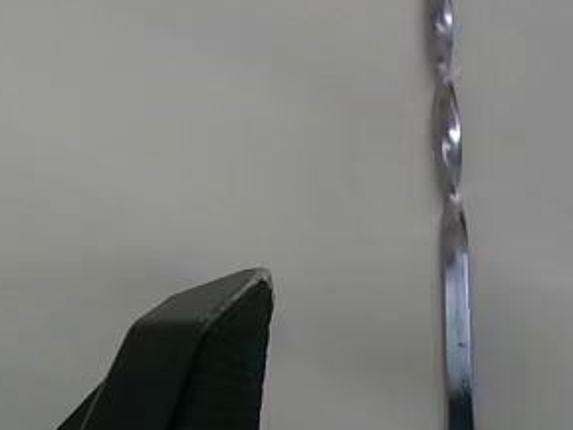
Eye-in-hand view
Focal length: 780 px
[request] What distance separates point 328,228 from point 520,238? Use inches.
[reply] 1.3
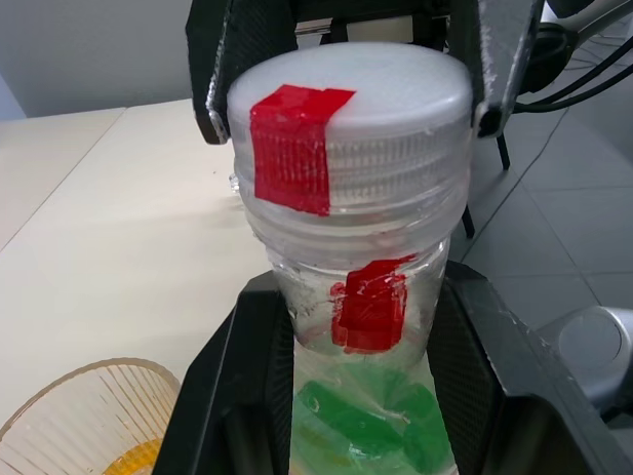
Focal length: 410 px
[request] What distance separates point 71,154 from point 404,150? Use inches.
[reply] 23.1
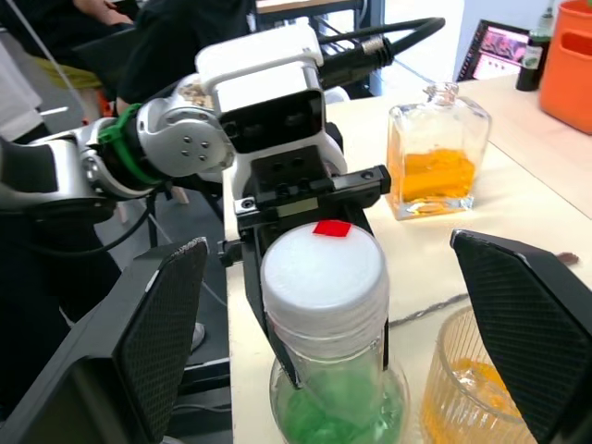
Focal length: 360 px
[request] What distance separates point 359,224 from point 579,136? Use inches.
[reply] 20.8
